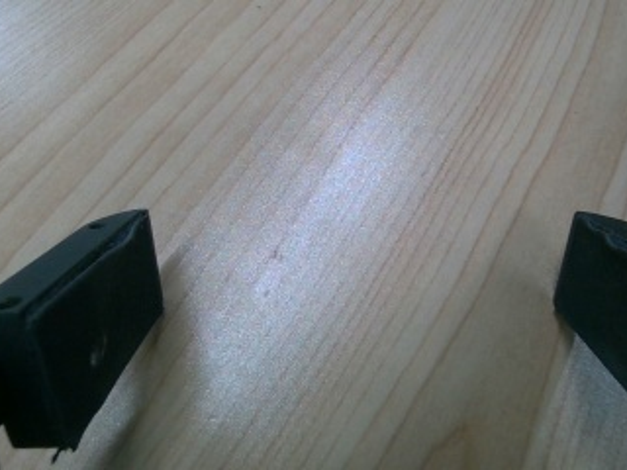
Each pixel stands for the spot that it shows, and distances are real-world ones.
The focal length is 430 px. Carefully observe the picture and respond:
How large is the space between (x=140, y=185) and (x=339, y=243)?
5.3 cm

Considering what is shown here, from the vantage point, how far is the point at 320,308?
9.6cm

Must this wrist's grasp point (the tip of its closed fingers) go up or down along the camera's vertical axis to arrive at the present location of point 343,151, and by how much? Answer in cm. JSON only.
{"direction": "up", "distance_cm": 2.8}

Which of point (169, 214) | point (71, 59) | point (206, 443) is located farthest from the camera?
point (71, 59)

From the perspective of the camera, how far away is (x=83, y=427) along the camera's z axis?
0.219 feet

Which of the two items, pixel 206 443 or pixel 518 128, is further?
pixel 518 128

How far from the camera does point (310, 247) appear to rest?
0.102m

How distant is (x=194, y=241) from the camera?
0.103 meters

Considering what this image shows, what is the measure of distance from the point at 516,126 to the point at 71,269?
11.1 cm

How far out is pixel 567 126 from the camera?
0.114 meters

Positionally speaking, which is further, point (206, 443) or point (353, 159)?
point (353, 159)

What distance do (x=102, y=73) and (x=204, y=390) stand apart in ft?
0.311

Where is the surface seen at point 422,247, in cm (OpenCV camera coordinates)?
(2.6, 0.3, 10.1)

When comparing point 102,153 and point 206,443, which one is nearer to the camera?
point 206,443

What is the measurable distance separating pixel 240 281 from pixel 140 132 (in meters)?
0.051

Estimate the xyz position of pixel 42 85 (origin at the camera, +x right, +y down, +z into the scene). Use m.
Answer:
(-0.077, -0.043, 0.123)

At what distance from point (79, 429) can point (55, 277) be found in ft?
0.078

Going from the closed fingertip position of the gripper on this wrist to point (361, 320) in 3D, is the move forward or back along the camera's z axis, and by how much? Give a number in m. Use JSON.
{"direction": "back", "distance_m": 0.017}

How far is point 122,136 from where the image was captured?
0.379 feet

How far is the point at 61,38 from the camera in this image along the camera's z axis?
0.426ft

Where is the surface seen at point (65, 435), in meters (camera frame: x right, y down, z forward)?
(-0.036, 0.029, 0.063)

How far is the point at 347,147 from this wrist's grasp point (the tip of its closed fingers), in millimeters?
30

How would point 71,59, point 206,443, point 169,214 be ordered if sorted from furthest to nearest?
point 71,59, point 169,214, point 206,443

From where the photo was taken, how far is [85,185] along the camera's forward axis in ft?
0.360

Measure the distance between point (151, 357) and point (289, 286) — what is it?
1.31 inches

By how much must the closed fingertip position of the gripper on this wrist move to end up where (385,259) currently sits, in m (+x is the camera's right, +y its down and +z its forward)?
(0.002, -0.001, -0.012)

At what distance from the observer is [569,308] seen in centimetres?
8.8
